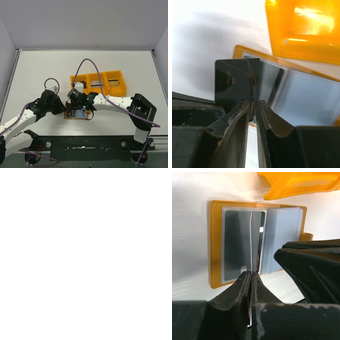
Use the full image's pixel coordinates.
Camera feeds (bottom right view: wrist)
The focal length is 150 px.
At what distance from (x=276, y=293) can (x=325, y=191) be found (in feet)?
0.585

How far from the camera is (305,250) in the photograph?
0.429 feet

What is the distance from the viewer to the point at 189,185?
138 mm

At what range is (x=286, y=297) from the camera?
29.8 cm

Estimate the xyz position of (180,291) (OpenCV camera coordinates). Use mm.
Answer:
(-84, 39, 167)

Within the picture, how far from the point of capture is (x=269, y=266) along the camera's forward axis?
0.725 feet

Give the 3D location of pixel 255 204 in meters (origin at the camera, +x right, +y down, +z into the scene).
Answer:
(0.000, -0.062, 0.184)

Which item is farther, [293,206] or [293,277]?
[293,206]

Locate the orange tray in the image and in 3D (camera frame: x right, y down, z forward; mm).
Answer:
[302, 182], at (49, -77, 158)

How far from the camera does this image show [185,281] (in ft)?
0.546

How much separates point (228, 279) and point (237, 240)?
51 millimetres

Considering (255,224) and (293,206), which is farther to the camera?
(293,206)

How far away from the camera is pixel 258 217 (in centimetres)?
18.9

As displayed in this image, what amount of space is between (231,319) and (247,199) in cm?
15.4

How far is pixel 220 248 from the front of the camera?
0.571ft

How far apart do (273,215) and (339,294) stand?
125 millimetres

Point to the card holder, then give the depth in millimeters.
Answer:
(215, 260), 176 millimeters

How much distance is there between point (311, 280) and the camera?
0.132 metres

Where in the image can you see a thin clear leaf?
(251, 235)

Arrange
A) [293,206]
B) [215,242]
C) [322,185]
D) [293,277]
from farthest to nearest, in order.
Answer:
[293,206] > [322,185] > [215,242] > [293,277]
